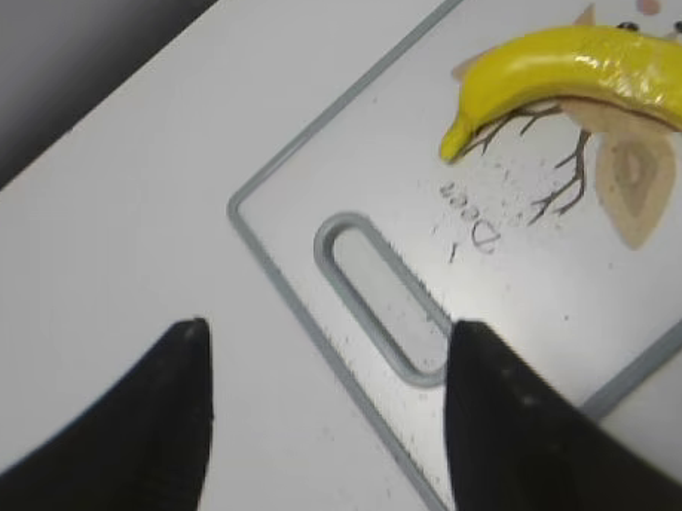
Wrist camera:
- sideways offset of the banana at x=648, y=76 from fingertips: 158mm right
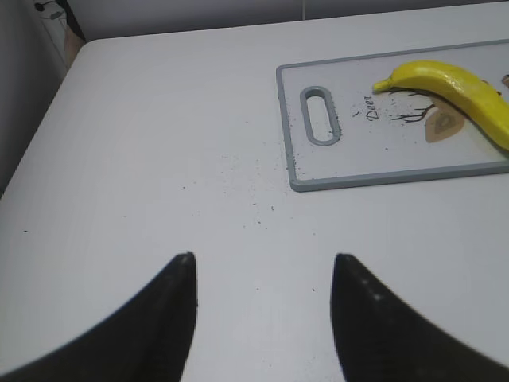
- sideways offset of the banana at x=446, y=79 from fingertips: 220mm right
